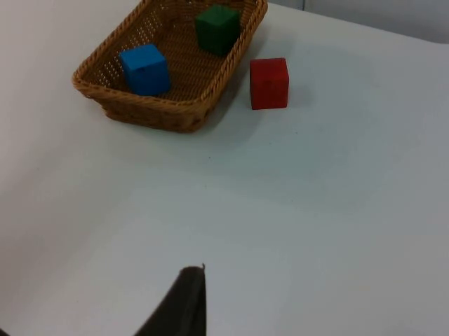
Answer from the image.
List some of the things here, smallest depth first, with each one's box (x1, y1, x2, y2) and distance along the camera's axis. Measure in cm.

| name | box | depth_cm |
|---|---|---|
| red cube | [250, 58, 289, 110] | 55.7 |
| blue cube | [119, 44, 170, 96] | 56.9 |
| green cube | [195, 5, 240, 56] | 62.4 |
| brown wicker basket | [72, 0, 267, 132] | 62.8 |

